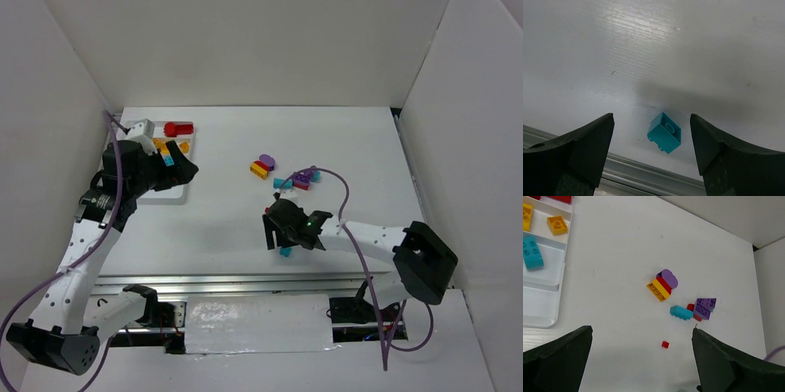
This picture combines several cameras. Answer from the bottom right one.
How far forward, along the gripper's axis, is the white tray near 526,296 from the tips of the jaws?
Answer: Looks like 0.170 m.
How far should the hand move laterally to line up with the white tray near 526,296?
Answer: Should be 0.240 m to the left.
